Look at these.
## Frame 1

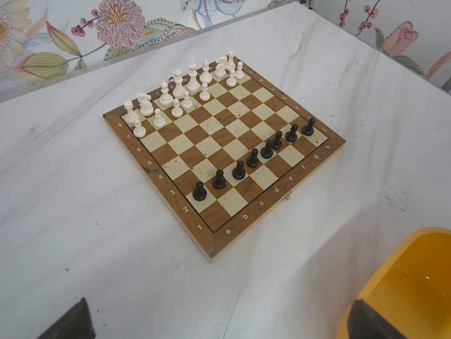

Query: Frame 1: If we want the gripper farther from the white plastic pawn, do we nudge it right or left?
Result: Right.
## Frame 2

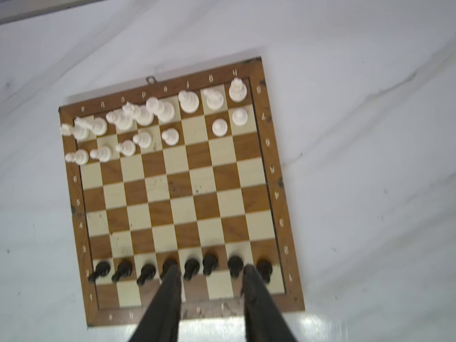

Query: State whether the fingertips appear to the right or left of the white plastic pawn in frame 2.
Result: Right.
